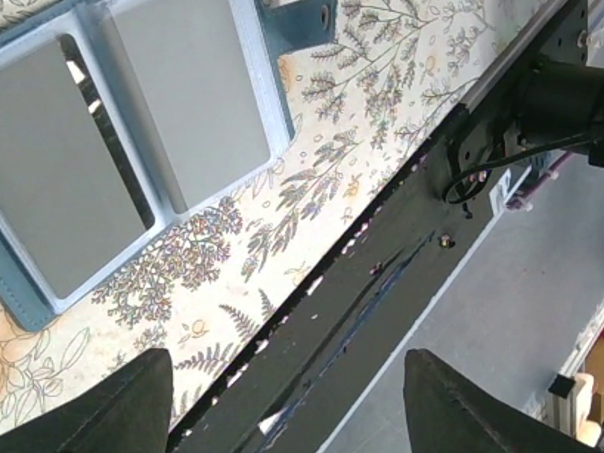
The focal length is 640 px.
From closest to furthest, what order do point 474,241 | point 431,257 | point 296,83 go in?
1. point 296,83
2. point 431,257
3. point 474,241

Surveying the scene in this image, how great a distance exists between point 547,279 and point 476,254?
0.195 m

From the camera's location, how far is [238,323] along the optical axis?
342mm

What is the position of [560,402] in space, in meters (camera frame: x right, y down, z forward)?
(0.343, 0.233, 0.824)

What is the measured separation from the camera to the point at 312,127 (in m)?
0.343

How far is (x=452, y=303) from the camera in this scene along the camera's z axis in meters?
0.524

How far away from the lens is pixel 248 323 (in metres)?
0.349

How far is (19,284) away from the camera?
0.238 m

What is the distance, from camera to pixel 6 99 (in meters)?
0.212

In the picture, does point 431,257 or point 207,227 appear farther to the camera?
point 431,257

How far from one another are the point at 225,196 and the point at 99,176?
0.077 meters

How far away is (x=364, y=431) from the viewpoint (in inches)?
18.79

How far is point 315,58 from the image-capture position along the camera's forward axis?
0.329 m

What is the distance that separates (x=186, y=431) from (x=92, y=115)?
0.182m

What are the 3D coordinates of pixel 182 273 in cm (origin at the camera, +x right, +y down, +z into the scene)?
(-5.7, 2.3, 30.4)

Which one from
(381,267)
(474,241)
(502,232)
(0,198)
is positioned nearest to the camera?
(0,198)

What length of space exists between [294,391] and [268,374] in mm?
32

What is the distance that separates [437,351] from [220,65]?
0.348m

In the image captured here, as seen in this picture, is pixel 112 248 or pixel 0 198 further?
pixel 112 248

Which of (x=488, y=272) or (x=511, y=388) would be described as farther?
(x=511, y=388)

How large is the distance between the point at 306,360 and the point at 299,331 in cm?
2.7

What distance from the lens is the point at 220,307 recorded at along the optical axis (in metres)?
0.330

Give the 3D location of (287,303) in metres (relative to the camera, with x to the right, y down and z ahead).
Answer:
(-0.009, 0.046, 0.372)
